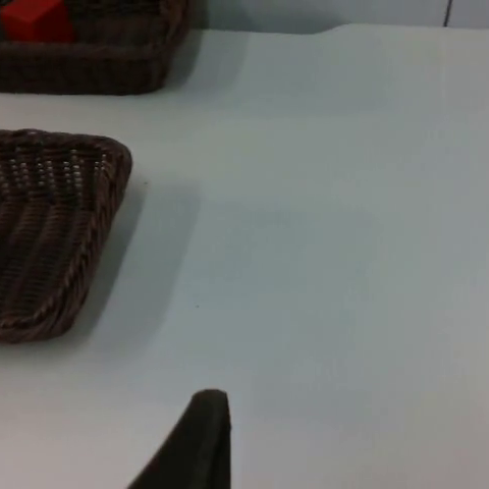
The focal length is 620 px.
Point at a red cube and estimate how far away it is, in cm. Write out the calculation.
Pixel: (30, 20)
Opposite edges: (1, 21), (69, 21)
Apparent size = 69 - 1 = 68 px
Real size ≈ 6.9 cm
Distance = focal length * real size / apparent size = 620 * 6.9 / 68 = 62.9 cm
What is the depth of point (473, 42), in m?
0.695
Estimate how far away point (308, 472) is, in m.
0.392
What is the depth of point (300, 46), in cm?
70.8
